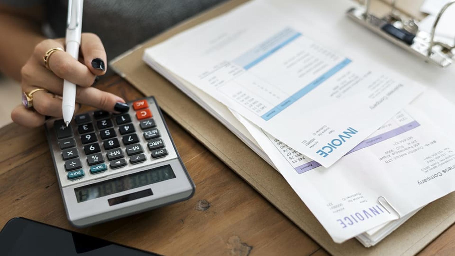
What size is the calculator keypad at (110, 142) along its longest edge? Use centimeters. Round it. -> 10 centimeters.
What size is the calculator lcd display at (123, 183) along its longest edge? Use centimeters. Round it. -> 8 centimeters.
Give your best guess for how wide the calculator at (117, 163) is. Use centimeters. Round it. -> 11 centimeters.
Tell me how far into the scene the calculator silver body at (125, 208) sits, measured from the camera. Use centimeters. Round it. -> 55 centimeters.
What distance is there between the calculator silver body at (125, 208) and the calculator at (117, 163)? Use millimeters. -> 47 millimeters.
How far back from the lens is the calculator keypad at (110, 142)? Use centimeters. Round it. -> 60 centimeters.
